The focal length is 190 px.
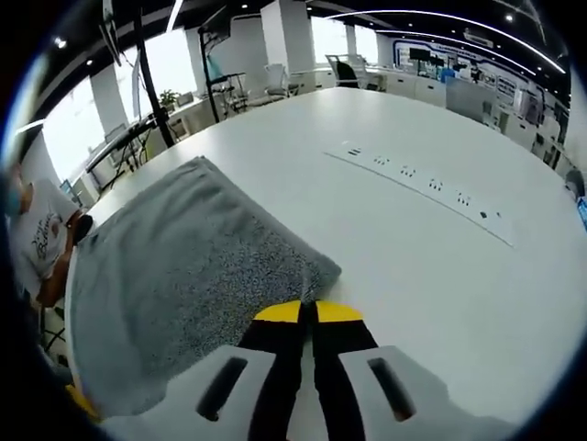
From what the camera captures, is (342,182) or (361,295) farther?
(342,182)

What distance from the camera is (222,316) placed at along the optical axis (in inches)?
4.65

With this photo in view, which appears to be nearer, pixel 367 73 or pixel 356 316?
pixel 356 316

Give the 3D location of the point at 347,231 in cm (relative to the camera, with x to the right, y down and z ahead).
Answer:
(3.9, 1.5, 17.1)

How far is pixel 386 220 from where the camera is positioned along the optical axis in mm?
173

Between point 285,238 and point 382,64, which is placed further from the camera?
point 382,64

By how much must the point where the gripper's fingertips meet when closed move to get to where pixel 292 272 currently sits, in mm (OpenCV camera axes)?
(-20, -13, 11)

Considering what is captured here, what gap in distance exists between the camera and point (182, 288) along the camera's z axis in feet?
0.444

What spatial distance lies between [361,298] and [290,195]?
5.32 inches

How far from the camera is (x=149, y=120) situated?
42.3 centimetres

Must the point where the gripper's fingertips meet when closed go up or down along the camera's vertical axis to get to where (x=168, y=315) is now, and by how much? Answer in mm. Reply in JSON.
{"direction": "down", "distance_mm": 30}

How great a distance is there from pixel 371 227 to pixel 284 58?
424.8 centimetres

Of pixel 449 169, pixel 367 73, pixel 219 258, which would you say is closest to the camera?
pixel 219 258

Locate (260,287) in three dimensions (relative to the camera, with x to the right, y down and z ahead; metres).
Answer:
(-0.032, 0.053, 0.133)

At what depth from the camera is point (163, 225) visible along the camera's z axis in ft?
0.658

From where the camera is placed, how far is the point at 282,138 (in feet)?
1.125

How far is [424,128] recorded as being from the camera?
1.129ft

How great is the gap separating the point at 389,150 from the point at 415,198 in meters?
0.119

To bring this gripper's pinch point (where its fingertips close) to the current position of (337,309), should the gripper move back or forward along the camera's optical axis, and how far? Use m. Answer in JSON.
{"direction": "back", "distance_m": 0.031}

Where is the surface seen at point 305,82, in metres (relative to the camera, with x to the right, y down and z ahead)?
(0.048, -2.592, 3.162)

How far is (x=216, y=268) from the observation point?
0.148m

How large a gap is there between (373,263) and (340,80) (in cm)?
224.7

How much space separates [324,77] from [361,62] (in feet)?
3.359

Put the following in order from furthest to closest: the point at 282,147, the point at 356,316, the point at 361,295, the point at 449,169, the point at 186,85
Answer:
the point at 186,85 → the point at 282,147 → the point at 449,169 → the point at 361,295 → the point at 356,316

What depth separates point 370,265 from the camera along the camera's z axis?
5.62 inches

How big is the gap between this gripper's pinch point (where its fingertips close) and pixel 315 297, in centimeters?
0.7
